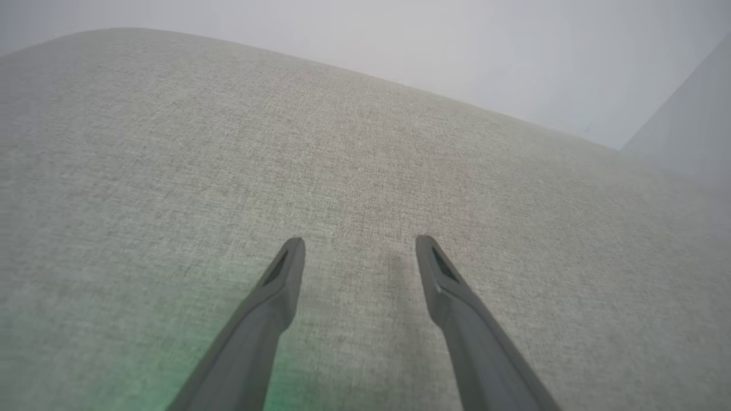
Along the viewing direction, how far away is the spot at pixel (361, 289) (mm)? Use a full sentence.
In this image, the depth of the spot at pixel (361, 289) is roughly 114 mm.
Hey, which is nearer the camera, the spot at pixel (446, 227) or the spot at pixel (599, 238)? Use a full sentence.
Measured from the camera, the closer of the spot at pixel (446, 227) and the spot at pixel (599, 238) is the spot at pixel (446, 227).
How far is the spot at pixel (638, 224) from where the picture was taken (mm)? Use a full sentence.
Along the camera's viewing axis, the spot at pixel (638, 224) is 193 mm out.
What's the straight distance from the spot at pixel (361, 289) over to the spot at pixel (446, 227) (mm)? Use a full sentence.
Taking depth into account, the spot at pixel (361, 289) and the spot at pixel (446, 227) are 60 mm apart.
